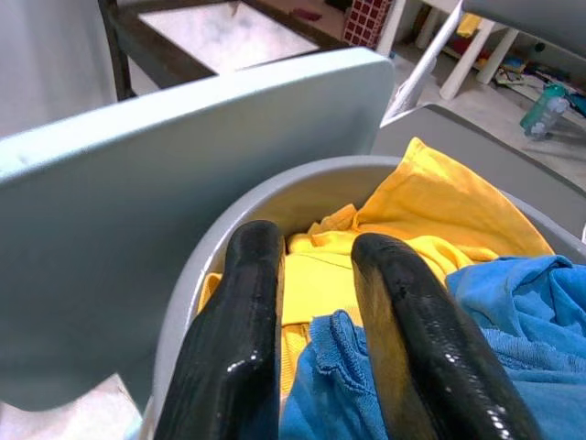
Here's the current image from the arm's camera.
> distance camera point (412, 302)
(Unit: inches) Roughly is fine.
3 inches
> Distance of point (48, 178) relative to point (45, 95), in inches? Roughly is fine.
36 inches
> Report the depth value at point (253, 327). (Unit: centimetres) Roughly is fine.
6 centimetres
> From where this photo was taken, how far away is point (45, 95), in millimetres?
897 millimetres
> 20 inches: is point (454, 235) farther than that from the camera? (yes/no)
no
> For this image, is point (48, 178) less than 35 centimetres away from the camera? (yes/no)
yes
